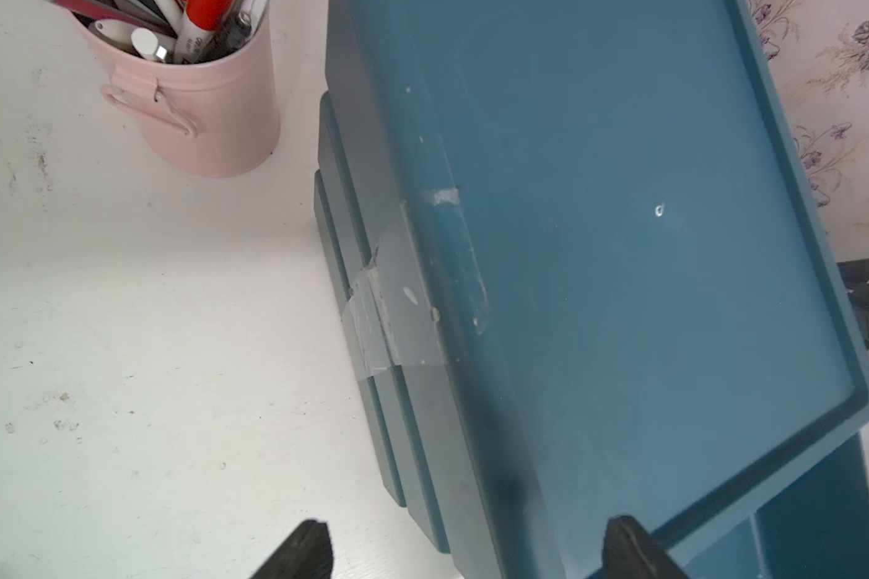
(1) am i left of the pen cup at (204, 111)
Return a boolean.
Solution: False
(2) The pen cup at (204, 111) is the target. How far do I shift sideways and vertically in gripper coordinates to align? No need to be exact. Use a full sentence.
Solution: It's 15 cm left and 7 cm up in the gripper's frame.
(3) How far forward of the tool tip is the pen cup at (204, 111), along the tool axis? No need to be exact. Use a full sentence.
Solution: Along the tool axis, the pen cup at (204, 111) sits beyond the tool tip by 19 cm.
